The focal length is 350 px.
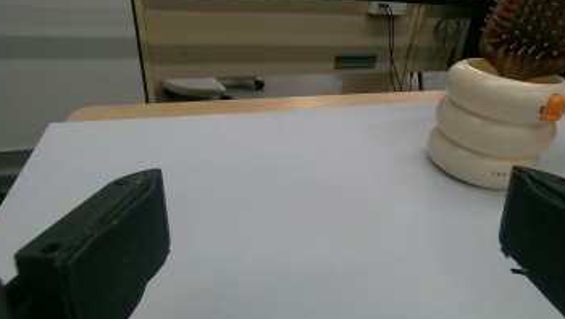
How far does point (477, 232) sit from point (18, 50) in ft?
4.63

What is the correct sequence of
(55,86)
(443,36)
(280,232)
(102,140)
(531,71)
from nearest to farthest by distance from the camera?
(280,232)
(531,71)
(102,140)
(55,86)
(443,36)

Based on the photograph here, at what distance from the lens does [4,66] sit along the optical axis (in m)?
1.17

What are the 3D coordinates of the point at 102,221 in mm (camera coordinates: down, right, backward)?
(12, -34, -67)

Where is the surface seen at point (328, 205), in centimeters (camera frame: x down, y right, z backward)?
(3.7, 3.7, -27.8)

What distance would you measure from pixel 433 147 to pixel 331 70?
131.5 centimetres

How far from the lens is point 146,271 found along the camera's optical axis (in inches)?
3.14

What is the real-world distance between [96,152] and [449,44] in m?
1.76

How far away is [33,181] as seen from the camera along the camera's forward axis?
28.2cm

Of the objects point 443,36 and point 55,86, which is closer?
point 55,86

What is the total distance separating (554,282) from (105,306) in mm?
92

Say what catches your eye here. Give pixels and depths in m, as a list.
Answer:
- cup [498,131]: 0.282 m

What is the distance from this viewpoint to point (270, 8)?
1365 millimetres

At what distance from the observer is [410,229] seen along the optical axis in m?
0.26

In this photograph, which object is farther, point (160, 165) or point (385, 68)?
point (385, 68)

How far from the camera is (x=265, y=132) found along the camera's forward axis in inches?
15.03

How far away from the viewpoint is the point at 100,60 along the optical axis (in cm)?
125.6

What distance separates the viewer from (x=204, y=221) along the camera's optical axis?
25.4 centimetres
